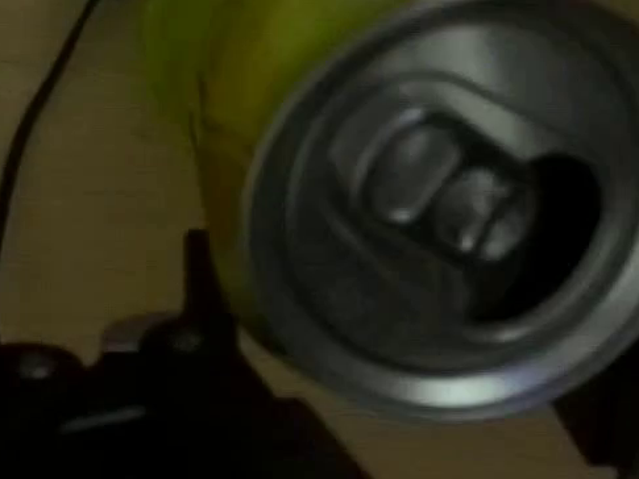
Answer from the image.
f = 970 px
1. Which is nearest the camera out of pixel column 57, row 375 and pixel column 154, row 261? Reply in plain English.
Of pixel column 57, row 375 and pixel column 154, row 261, the shallower in depth is pixel column 57, row 375.
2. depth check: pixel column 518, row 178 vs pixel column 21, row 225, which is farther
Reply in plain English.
In terms of distance to the camera, between pixel column 518, row 178 and pixel column 21, row 225 the larger belongs to pixel column 21, row 225.
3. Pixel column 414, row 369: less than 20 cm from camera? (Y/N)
Y
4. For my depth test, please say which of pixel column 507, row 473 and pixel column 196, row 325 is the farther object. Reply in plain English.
From the camera's viewpoint, the farther of pixel column 507, row 473 and pixel column 196, row 325 is pixel column 507, row 473.
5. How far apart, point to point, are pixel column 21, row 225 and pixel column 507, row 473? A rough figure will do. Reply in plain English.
Taking depth into account, pixel column 21, row 225 and pixel column 507, row 473 are 16 cm apart.
